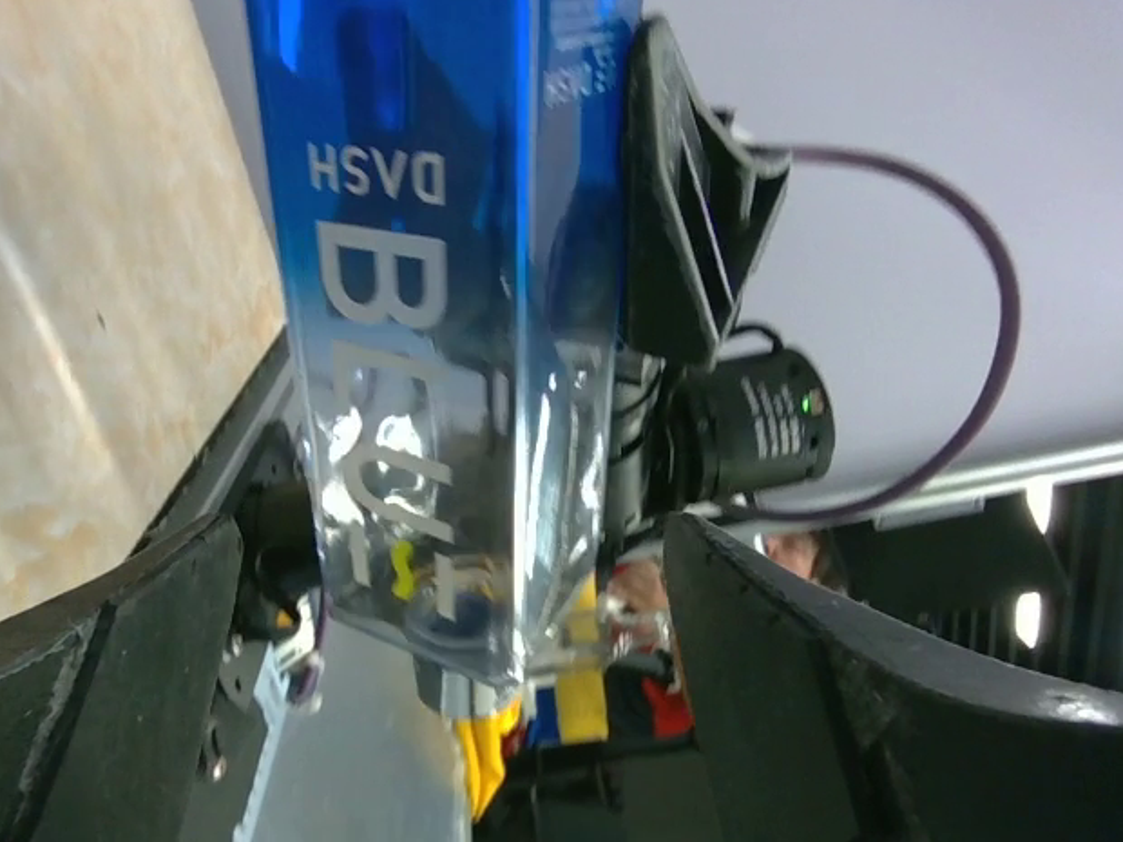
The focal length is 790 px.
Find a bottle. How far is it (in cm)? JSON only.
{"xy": [442, 98], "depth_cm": 12.6}
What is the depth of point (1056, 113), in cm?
61.3
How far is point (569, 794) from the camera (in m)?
3.69
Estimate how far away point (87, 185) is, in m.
0.35
